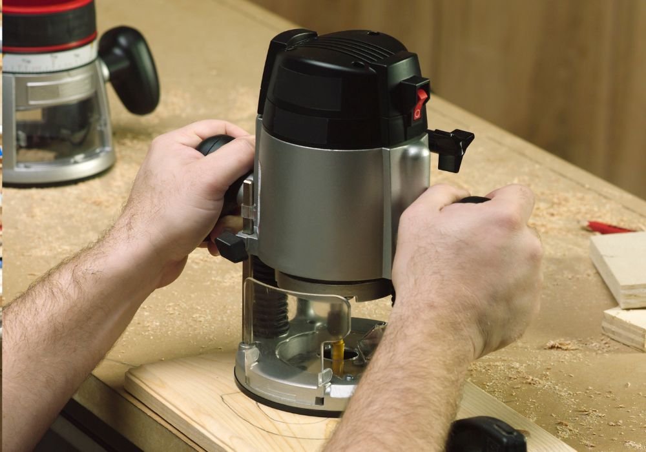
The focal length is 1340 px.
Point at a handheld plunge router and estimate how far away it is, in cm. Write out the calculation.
Position in the image: (325, 208)
Edges: (286, 409), (361, 32)
Apparent size = √((361 − 286)² + (409 − 32)²) = 384 px
Physical size ≈ 27.1 cm
Distance = focal length × physical size / apparent size = 1340 × 27.1 / 384 = 94.6 cm
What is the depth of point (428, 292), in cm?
92.3
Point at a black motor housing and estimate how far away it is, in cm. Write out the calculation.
Position in the image: (342, 90)
Edges: (261, 83), (427, 97)
Apparent size = √((427 − 261)² + (97 − 83)²) = 167 px
Physical size ≈ 11.4 cm
Distance = focal length × physical size / apparent size = 1340 × 11.4 / 167 = 91.5 cm
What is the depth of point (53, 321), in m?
1.06
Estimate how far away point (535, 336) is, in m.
1.19
